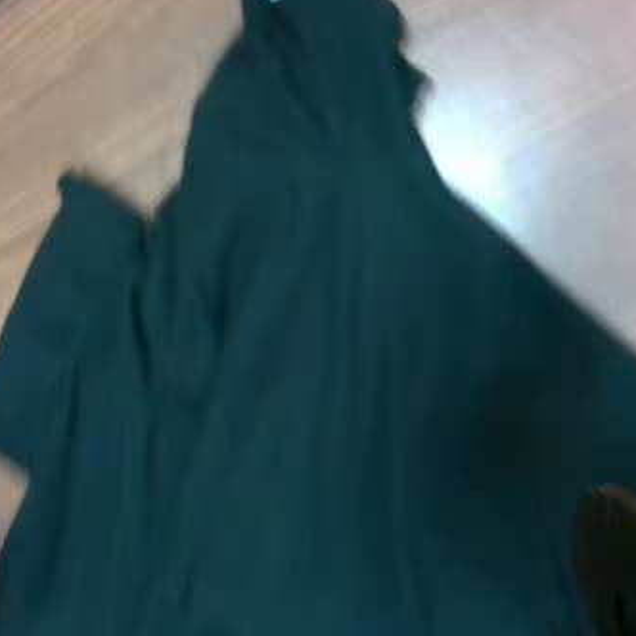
Give me the range from the camera to the fabric at (313, 408). I need it in meters. Just the number.
Answer:
0.386
Is the fabric at (313, 408) right of the gripper or left of it?
Answer:
right
